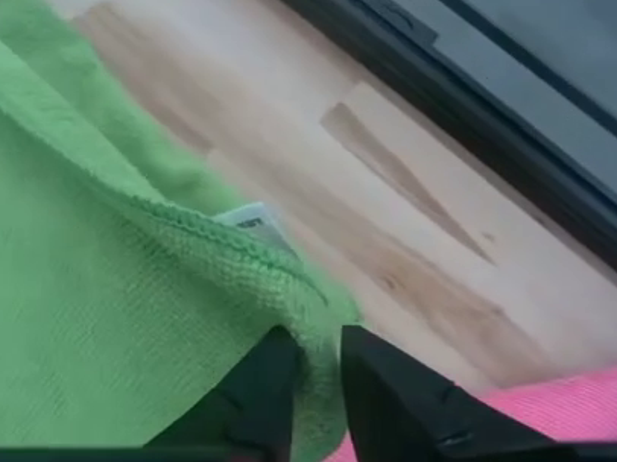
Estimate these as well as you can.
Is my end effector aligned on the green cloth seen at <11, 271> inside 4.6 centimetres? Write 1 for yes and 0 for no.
0
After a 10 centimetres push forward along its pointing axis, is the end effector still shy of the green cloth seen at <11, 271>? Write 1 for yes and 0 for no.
0
